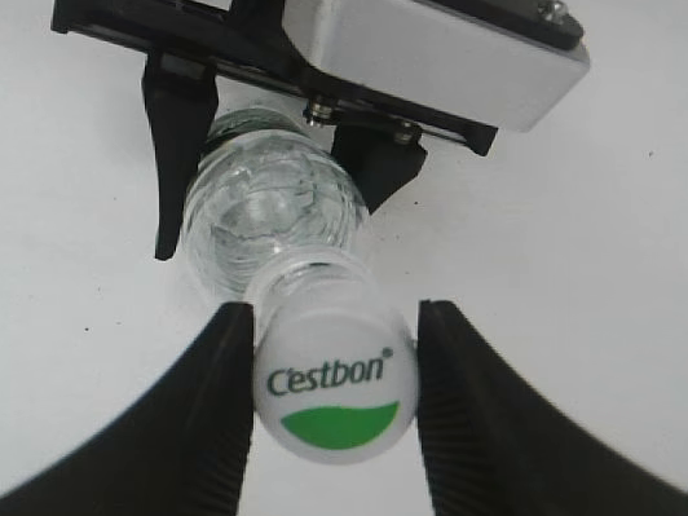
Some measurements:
distance camera the white cap at <331, 386>
(Unit: inches)
4.4 inches

Depth of point <621, 166> minus depth of point <379, 409> (inches)?
8.9 inches

From where this photo was taken, how far away is point <639, 13> (inches)?
12.4 inches

Give me the range from the camera to point <396, 453>. (Unit: inches)
14.1 inches

Give me the depth of point <590, 408>. (Unit: inches)
15.0 inches

Please compute the straight-line distance between point <621, 166> and the white cap at <331, 386>. (Unit: inches)
11.1 inches

Say which is more distant from the camera: point <309, 289> or point <369, 117>.
Point <369, 117>

